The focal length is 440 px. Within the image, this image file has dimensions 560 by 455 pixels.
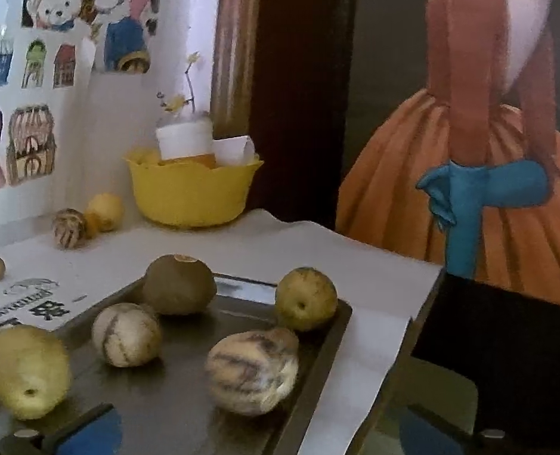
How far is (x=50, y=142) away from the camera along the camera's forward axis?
53.9 cm

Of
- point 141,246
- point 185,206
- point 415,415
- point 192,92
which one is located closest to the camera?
point 415,415

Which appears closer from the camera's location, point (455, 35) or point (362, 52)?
point (455, 35)

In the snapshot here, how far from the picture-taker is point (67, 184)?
581mm

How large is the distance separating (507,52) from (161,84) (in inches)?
24.21

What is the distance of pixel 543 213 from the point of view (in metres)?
0.72

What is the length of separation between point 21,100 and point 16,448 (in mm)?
542

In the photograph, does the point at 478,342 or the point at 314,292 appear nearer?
the point at 314,292

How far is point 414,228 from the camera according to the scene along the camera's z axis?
84.7cm

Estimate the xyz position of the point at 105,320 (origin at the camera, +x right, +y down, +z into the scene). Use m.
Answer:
(-0.119, 0.061, 0.282)

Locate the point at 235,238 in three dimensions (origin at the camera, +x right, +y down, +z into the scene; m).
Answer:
(-0.061, 0.015, 0.611)

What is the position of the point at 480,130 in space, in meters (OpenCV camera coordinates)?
(0.367, -0.188, 0.750)

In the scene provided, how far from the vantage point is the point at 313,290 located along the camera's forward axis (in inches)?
13.41

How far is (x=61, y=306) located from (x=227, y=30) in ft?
1.76

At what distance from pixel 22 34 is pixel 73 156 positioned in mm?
196

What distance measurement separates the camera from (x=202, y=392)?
269 mm

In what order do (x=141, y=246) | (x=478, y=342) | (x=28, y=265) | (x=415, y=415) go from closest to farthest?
(x=415, y=415) → (x=28, y=265) → (x=141, y=246) → (x=478, y=342)

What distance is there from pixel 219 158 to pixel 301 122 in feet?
0.96

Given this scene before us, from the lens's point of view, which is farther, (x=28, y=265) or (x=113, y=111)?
(x=113, y=111)

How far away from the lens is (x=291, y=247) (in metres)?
0.59

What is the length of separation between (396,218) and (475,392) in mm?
365

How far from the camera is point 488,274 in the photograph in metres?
0.79

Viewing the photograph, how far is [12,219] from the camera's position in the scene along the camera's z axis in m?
0.50
